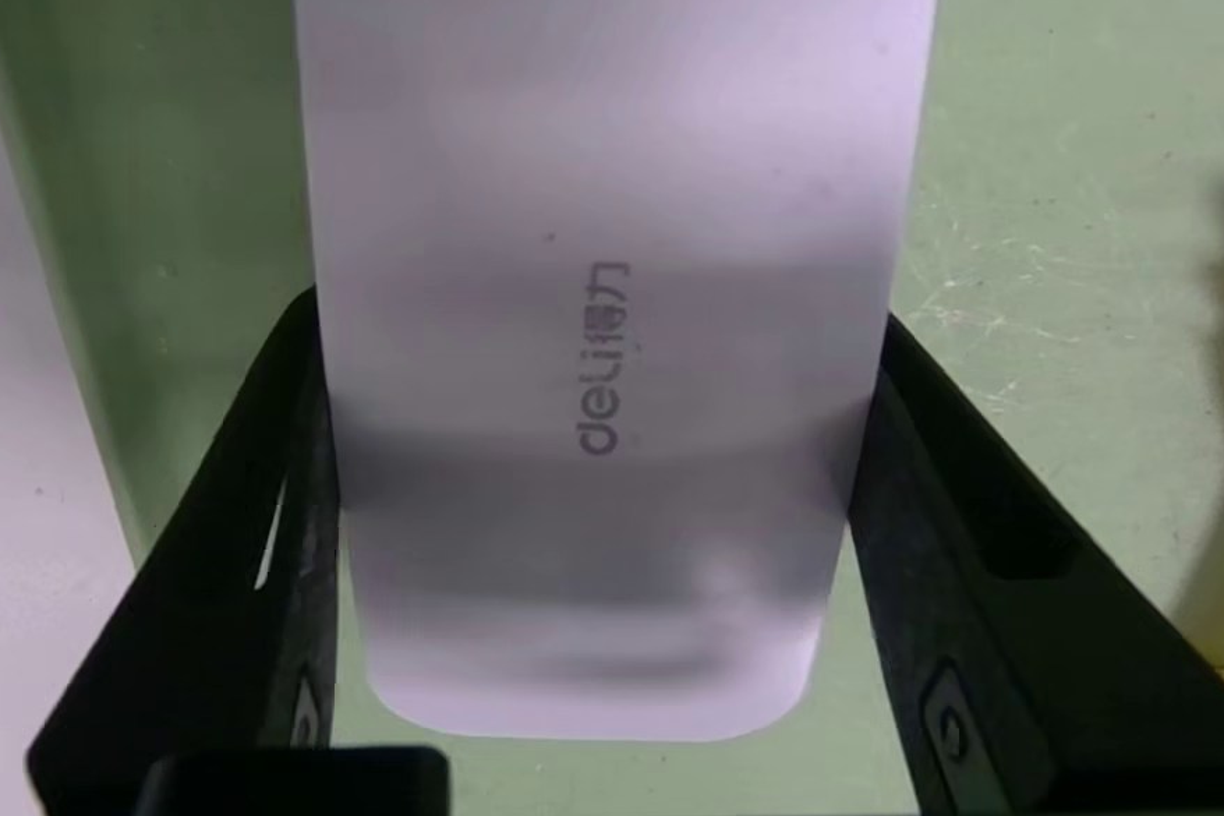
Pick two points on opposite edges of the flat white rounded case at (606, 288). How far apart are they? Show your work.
True size ≈ 6.3 cm
Edge pixels: (318, 288), (890, 288)
Apparent size = 890 - 318 = 572 px
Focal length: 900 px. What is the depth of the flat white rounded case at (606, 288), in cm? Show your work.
Depth = focal length · true size / apparent size = 900 · 6.3 / 572 = 9.9 cm
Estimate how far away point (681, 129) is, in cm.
9.1
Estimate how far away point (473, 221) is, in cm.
9.6
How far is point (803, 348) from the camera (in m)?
0.101
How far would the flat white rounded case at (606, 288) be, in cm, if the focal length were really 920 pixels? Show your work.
Depth = focal length · true size / apparent size = 920 · 6.3 / 572 = 10.1 cm
